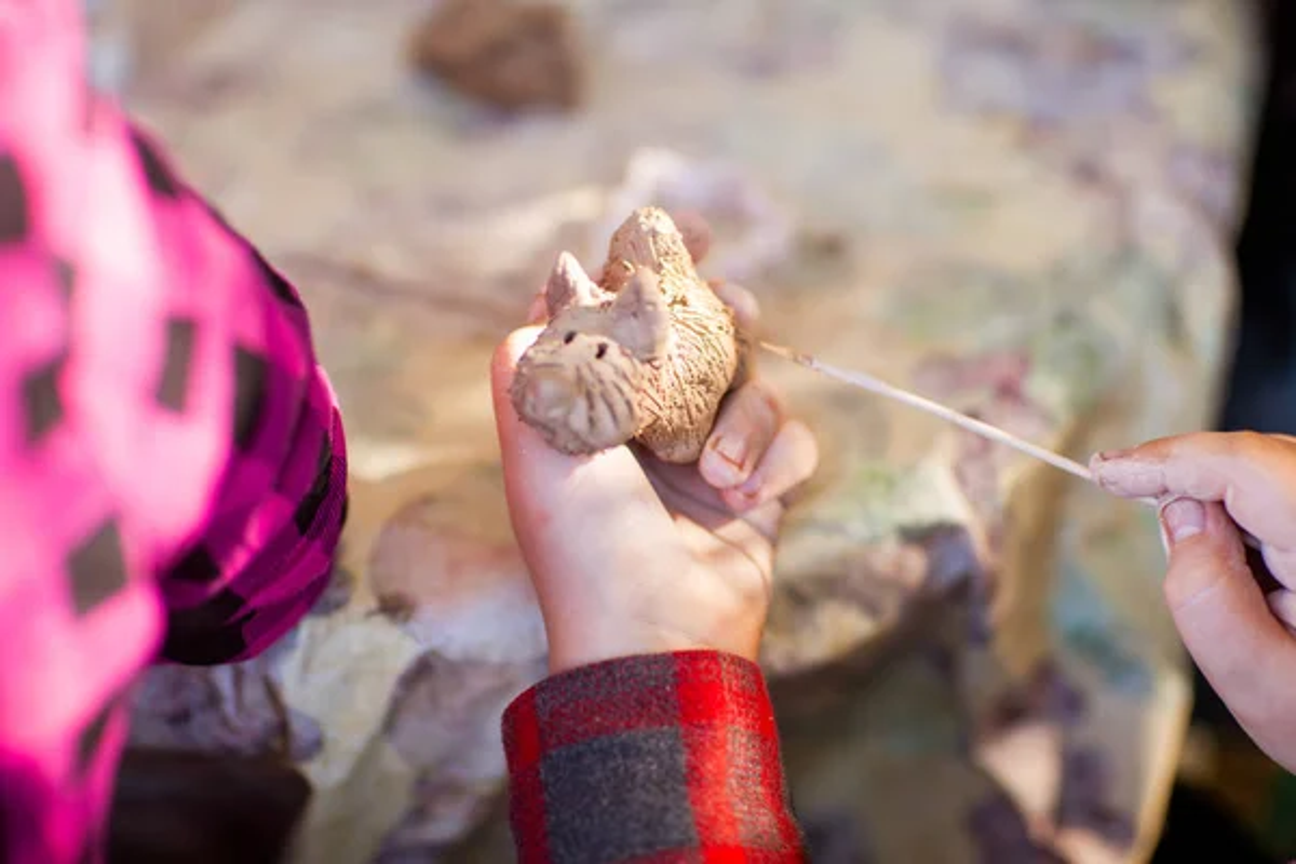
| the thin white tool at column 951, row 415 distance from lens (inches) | 17.2 |
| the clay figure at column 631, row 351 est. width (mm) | 44 |
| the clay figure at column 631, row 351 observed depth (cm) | 38.8 |
